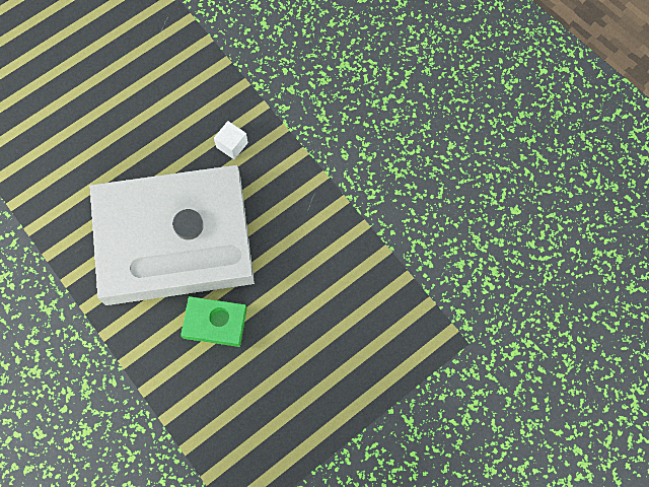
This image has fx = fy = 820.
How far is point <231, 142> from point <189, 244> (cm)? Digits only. 13
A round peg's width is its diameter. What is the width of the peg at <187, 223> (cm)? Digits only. 3
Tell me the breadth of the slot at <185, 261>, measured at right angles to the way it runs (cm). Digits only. 2
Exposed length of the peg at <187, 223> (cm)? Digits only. 1
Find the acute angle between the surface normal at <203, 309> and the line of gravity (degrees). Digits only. 0
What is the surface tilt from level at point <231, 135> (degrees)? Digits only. 0
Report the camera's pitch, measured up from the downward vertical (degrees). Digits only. 18
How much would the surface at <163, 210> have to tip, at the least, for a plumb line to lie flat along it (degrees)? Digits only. 90
